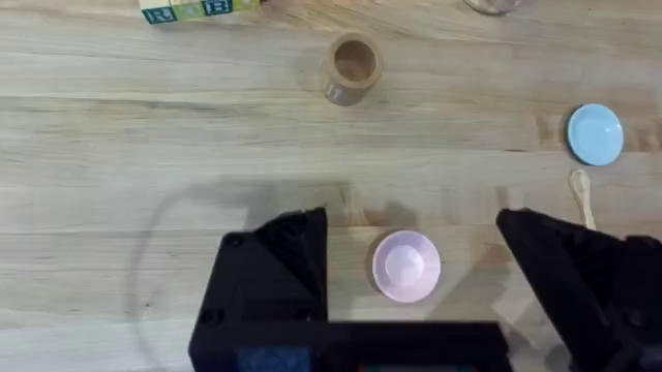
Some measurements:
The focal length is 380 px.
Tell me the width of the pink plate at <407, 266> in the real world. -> 8.1cm
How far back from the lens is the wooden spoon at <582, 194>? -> 47.5cm
